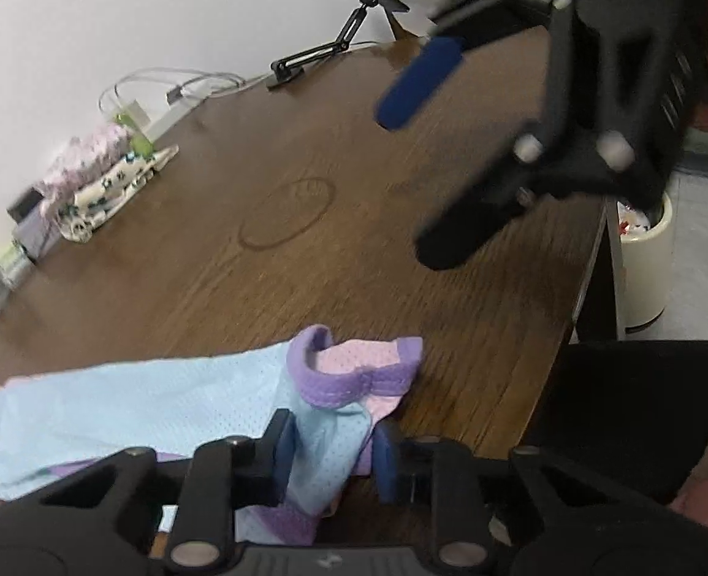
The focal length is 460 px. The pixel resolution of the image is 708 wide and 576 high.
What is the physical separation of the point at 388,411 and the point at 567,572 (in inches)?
4.50

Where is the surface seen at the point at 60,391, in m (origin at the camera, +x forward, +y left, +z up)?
(0.271, 0.208, -0.072)

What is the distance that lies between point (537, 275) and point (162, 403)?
0.196 metres

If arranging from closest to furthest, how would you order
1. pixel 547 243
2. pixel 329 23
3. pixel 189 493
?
pixel 189 493 → pixel 547 243 → pixel 329 23

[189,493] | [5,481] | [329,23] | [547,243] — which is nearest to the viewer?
[189,493]

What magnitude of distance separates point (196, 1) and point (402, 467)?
0.963 meters

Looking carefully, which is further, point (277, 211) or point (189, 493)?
point (277, 211)

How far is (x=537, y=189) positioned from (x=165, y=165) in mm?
553

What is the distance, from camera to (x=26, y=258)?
0.594 meters

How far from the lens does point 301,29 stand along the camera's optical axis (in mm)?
951

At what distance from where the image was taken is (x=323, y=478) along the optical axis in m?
0.148

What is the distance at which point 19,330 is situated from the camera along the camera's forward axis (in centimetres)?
44.6

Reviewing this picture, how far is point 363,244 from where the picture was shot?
0.852ft

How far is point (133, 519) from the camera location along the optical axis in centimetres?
7.0

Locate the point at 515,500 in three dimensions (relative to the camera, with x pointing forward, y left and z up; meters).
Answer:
(0.082, -0.033, -0.042)

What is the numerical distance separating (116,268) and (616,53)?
0.434 metres

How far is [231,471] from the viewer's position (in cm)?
8.8

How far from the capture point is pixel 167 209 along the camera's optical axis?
1.471 ft

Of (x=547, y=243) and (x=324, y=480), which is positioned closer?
(x=324, y=480)

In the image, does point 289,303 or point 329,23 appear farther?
point 329,23

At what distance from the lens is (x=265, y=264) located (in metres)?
0.289

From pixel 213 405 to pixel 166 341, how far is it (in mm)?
95

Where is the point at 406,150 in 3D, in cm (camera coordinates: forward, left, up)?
(31.6, -3.8, 9.8)
